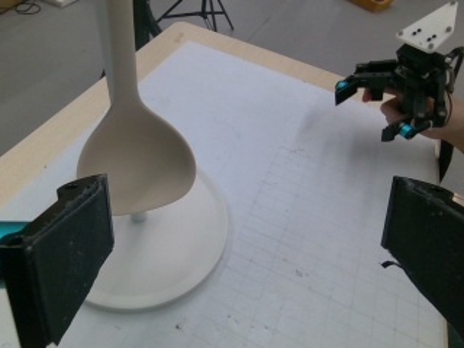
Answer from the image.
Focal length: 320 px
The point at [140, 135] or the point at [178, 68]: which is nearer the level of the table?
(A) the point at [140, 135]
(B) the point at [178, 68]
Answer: (B) the point at [178, 68]
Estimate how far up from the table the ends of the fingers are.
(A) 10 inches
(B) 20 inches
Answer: (A) 10 inches
